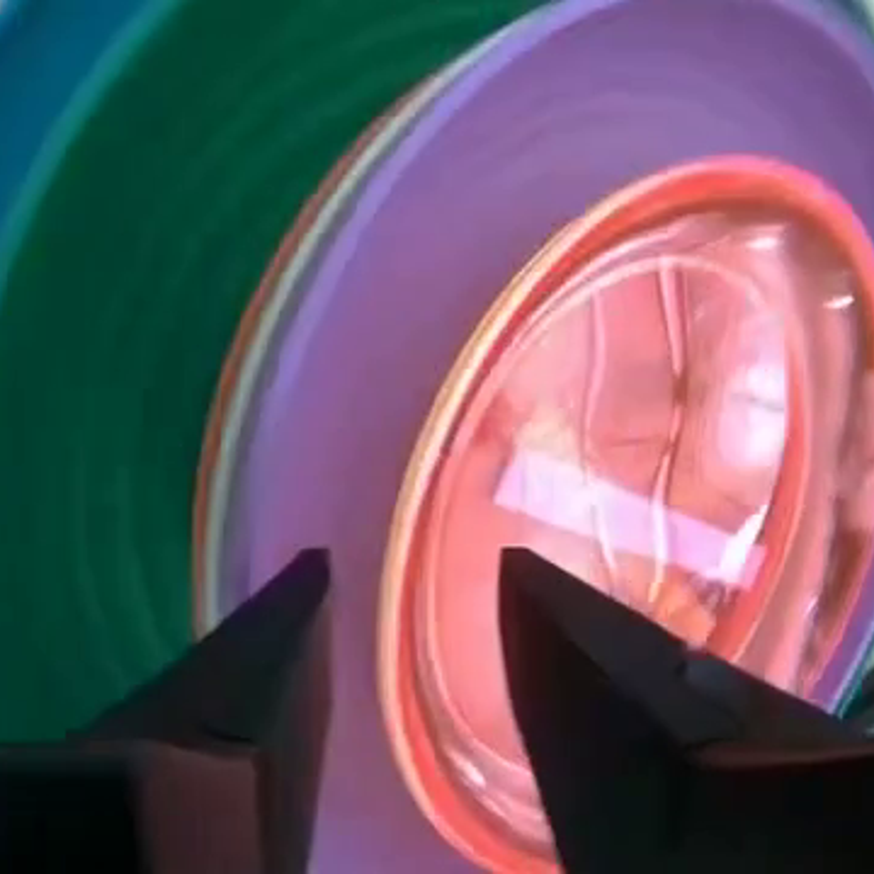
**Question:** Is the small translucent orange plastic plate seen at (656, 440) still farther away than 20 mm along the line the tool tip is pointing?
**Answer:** Yes.

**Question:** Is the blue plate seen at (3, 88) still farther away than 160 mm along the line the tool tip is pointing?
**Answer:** No.

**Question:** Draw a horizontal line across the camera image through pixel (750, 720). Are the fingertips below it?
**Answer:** No.

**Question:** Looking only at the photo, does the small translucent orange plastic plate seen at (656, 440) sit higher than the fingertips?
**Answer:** Yes.

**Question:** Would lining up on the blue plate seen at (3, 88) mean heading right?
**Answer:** No.

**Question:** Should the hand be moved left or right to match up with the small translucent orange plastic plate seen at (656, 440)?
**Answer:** Right.

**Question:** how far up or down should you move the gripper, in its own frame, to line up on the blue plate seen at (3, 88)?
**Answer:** 66 mm up.

